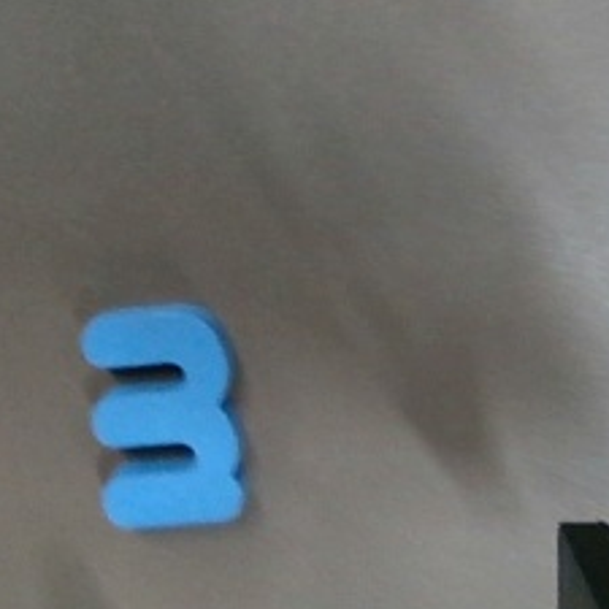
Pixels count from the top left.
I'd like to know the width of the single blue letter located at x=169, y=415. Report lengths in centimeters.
~2.4 centimeters
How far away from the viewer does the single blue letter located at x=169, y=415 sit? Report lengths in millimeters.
~175 millimeters
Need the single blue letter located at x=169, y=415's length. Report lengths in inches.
~1.5 inches
